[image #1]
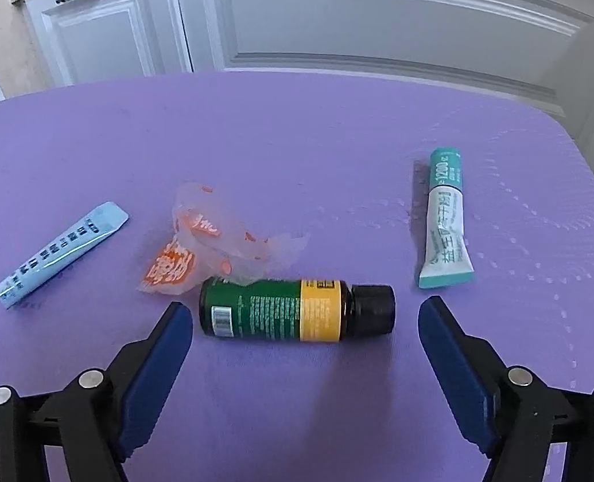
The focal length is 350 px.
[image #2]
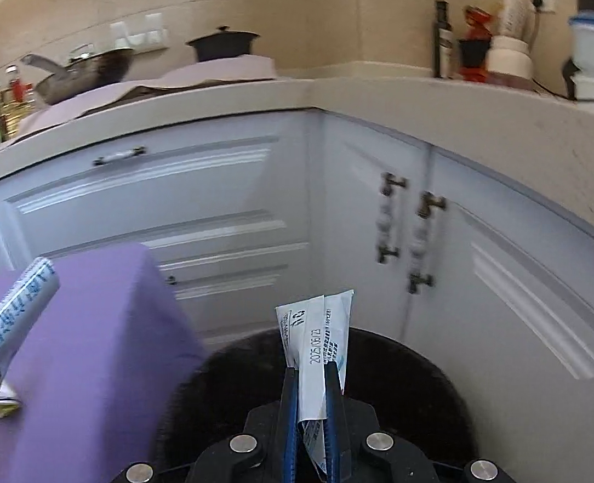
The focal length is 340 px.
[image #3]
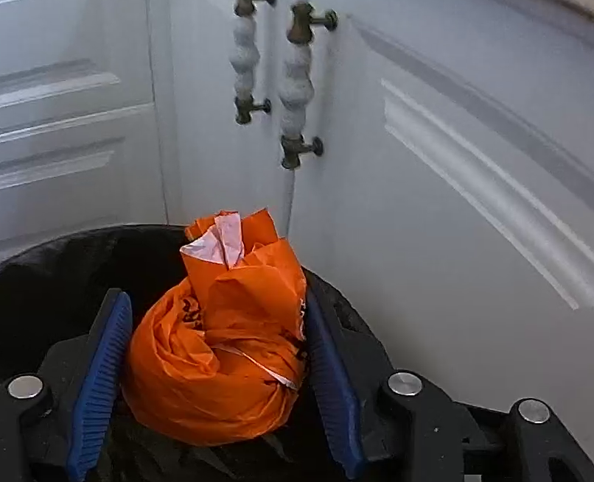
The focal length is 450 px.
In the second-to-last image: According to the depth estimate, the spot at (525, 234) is 0.21 meters from the camera.
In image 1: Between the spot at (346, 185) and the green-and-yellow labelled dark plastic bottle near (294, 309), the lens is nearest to the green-and-yellow labelled dark plastic bottle near (294, 309).
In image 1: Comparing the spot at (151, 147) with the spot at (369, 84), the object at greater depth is the spot at (369, 84).
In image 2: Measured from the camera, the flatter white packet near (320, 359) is 0.11 meters away.
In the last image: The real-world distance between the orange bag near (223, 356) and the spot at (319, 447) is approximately 0.22 meters.
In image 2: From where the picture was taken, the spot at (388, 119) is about 0.35 meters away.
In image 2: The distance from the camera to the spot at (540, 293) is 0.20 meters.
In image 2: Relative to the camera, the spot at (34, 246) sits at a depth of 0.64 meters.
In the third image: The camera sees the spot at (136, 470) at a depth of 0.31 meters.
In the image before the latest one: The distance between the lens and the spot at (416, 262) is 0.34 meters.
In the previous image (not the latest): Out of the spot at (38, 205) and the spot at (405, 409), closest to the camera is the spot at (405, 409).
